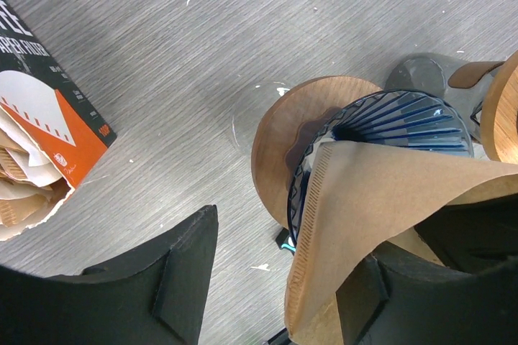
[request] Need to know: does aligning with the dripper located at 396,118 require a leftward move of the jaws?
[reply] nope
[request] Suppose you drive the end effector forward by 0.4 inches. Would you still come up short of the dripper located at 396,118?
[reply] yep
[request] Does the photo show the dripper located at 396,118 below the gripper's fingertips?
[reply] nope
